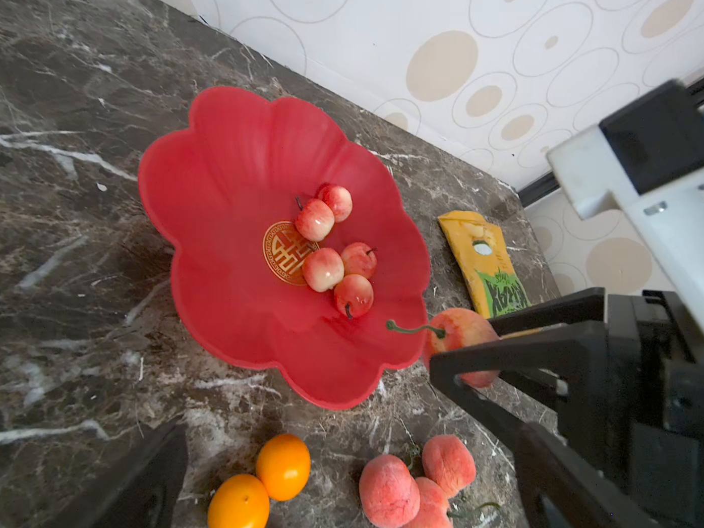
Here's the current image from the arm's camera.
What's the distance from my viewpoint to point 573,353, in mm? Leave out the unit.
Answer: 125
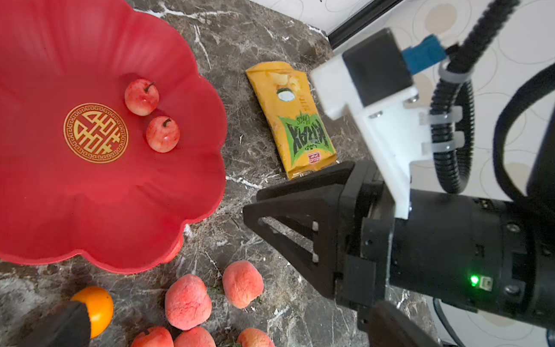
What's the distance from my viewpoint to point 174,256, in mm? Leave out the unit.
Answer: 261
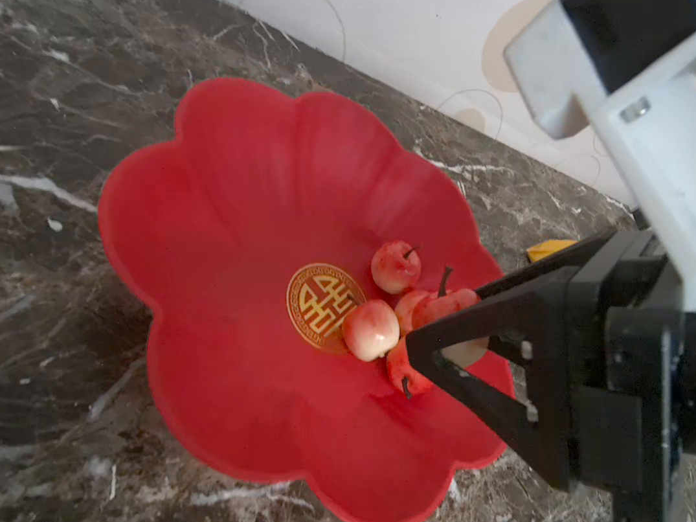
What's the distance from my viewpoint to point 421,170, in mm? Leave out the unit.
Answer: 333
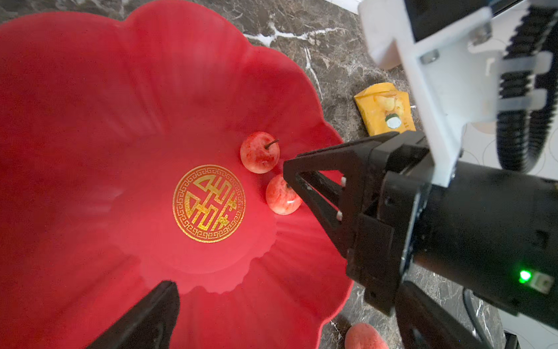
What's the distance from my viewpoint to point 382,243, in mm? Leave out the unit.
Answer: 94
